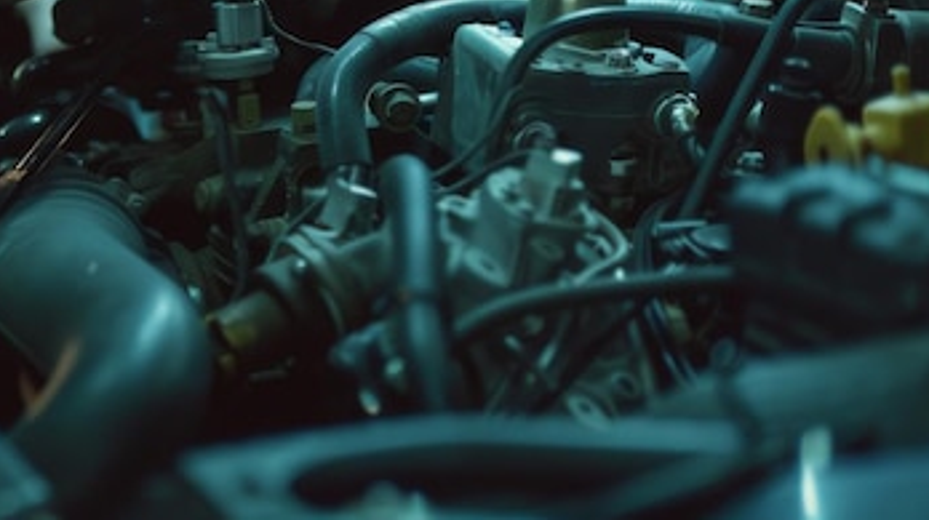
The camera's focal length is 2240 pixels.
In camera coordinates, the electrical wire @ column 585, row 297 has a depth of 96cm.
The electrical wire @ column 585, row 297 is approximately 1cm in width.
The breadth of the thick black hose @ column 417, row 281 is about 2cm.
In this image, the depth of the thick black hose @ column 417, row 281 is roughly 96cm.
